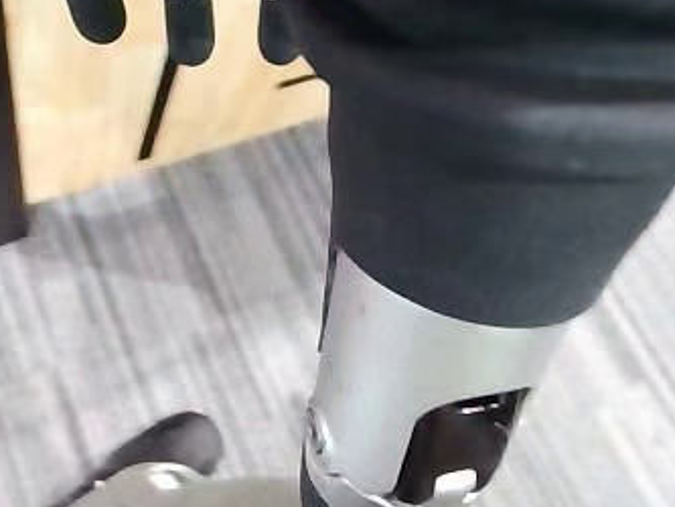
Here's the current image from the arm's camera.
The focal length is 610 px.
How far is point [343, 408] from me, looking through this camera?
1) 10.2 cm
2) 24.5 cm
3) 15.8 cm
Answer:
1
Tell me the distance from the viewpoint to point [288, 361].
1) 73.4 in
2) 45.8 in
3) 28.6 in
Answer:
3
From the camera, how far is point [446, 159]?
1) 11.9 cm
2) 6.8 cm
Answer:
2
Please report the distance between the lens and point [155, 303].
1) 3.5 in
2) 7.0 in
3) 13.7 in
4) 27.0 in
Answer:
4
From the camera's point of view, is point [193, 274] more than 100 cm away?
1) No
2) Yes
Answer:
1
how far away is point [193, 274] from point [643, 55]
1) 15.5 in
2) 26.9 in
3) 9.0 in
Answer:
2
